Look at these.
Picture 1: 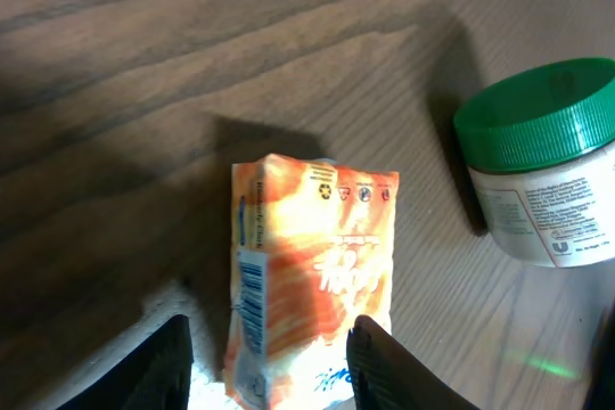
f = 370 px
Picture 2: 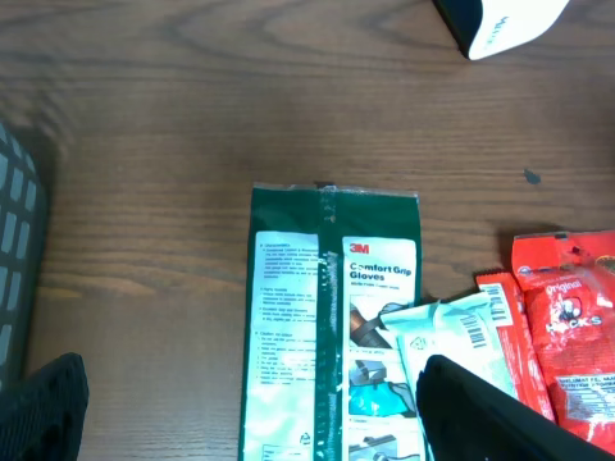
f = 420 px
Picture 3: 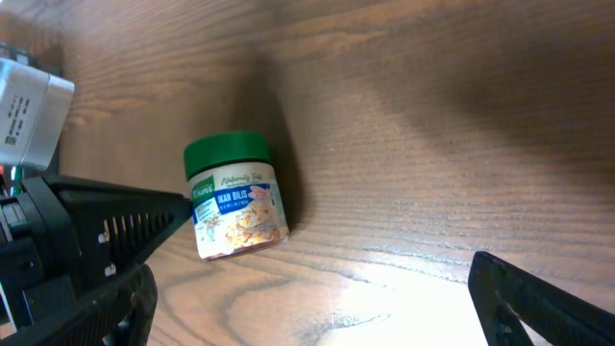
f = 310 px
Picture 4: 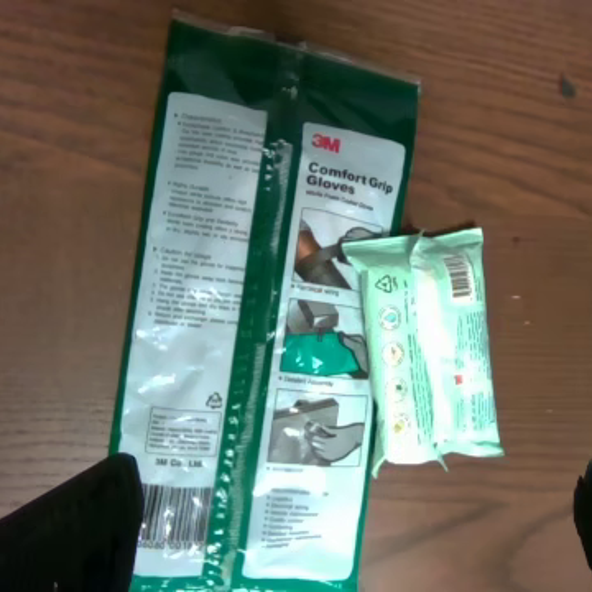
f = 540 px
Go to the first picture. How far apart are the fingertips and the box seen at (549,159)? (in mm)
About 147 mm
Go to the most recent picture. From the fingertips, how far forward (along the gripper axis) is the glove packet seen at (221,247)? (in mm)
About 183 mm
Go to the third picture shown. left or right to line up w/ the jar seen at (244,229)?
Left
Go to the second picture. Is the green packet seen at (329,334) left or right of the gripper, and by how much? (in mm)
61 mm right
